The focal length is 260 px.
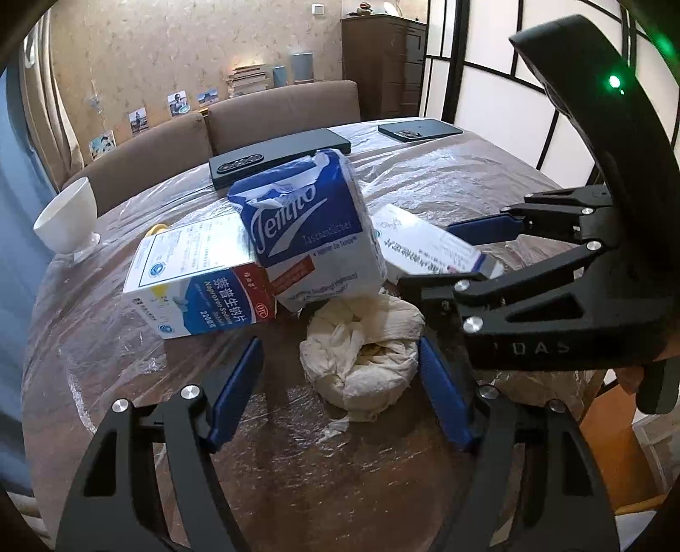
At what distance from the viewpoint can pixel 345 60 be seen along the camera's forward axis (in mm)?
1282

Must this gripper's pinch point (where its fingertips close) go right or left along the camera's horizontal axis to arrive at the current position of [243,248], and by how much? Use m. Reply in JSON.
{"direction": "left", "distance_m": 0.039}

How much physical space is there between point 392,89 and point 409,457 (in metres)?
1.728

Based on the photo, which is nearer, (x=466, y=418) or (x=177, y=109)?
(x=466, y=418)

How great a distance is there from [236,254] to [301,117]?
1413mm

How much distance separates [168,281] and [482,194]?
0.821 feet

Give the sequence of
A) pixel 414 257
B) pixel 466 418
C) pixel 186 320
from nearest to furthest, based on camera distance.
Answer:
pixel 466 418
pixel 186 320
pixel 414 257

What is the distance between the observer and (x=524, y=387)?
99 mm

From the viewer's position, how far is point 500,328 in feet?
0.235

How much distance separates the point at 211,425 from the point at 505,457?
0.258 ft

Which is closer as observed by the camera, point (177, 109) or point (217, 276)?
point (217, 276)

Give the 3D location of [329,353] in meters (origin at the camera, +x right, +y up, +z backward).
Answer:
(-0.003, -0.030, -0.099)

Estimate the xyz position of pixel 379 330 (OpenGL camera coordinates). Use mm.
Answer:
(17, -22, -104)

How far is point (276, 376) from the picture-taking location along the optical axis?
110 millimetres

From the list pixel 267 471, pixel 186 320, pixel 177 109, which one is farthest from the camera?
pixel 177 109

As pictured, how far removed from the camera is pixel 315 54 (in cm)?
120.3

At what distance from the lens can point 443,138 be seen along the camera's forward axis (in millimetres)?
306

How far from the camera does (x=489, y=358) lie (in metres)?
0.077

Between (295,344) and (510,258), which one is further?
(510,258)

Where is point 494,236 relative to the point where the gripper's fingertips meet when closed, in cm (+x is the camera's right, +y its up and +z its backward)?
(10.5, 6.2, -1.9)

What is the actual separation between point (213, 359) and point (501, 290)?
0.437 feet

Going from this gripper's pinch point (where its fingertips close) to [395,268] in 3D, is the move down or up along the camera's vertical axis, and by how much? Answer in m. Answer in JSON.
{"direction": "up", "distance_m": 0.039}

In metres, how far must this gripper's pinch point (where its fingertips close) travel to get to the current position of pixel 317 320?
0.026

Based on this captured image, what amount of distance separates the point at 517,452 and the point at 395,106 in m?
1.750

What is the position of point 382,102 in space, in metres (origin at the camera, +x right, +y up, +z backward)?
(0.273, 1.054, -1.303)

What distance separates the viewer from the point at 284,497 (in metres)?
0.074

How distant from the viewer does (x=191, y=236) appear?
0.372ft
